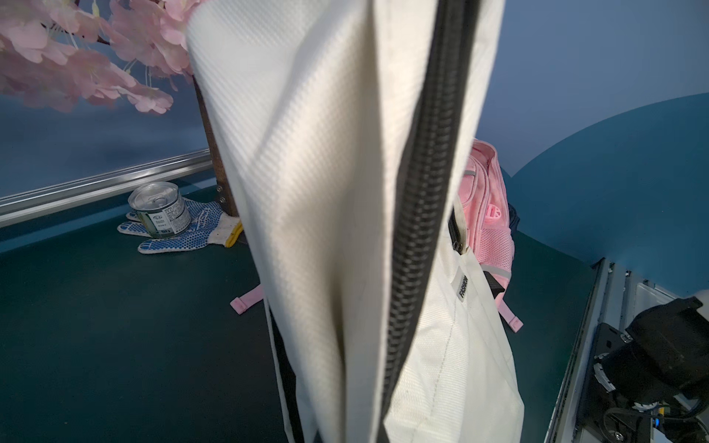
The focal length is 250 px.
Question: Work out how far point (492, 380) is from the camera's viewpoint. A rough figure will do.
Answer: 19cm.

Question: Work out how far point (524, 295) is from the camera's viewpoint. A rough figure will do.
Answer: 44cm.

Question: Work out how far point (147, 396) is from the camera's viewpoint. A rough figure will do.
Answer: 27cm.

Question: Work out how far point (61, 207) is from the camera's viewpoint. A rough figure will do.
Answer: 37cm.

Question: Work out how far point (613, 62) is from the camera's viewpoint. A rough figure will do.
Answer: 42cm.

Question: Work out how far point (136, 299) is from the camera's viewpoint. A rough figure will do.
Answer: 34cm.

